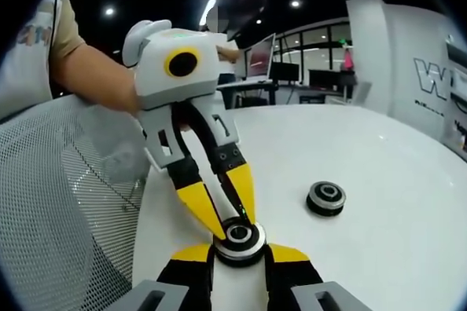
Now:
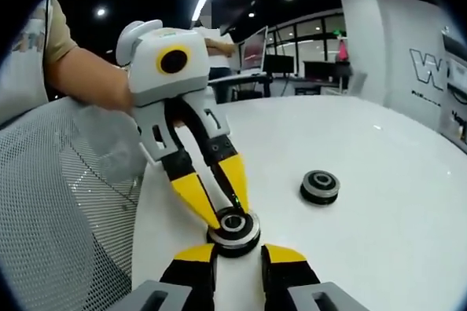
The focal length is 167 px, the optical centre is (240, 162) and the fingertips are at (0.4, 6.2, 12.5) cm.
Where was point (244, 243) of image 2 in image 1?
[250, 255]
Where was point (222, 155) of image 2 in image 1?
[230, 164]
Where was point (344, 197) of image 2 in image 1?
[350, 208]
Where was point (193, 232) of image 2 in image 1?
[196, 240]
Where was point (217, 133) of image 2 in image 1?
[225, 141]
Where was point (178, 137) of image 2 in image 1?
[184, 144]
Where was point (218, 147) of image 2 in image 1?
[226, 155]
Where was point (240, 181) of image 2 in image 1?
[248, 191]
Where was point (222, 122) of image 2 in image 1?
[231, 130]
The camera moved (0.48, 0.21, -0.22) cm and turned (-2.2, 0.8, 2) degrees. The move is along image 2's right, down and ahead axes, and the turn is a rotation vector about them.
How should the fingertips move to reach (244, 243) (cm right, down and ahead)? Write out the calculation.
Match in image 1: (250, 255)
Lens distortion: too large to triangulate
Estimated depth ≈ 11.0 cm
Right of the camera ≈ 0.3 cm
Down from the camera ≈ 5.9 cm
Offset = (right, down, depth) − fingertips = (0.3, 5.9, 11.0) − (0.4, 6.2, 12.5) = (-0.1, -0.3, -1.5) cm
Between the fingers? yes
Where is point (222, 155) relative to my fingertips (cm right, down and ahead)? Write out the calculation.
Match in image 1: (230, 164)
Lens distortion: small
Corrected for the turn = (230, 164) rotated by (2.2, -0.8, -2) degrees = (228, 158)
Disparity in x = 228 − 222 = 6 px, too small to triangulate
Estimated depth ≈ 13.3 cm
Right of the camera = (x − centre x) × depth / focal length = (222 − 240) × 13.3 / 167 = -1.4 cm
Down from the camera = (y − centre y) × depth / focal length = (155 − 162) × 13.3 / 167 = -0.6 cm
Offset = (right, down, depth) − fingertips = (-1.4, -0.6, 13.3) − (0.4, 6.2, 12.5) = (-1.8, -6.8, 0.8) cm
Between the fingers? no
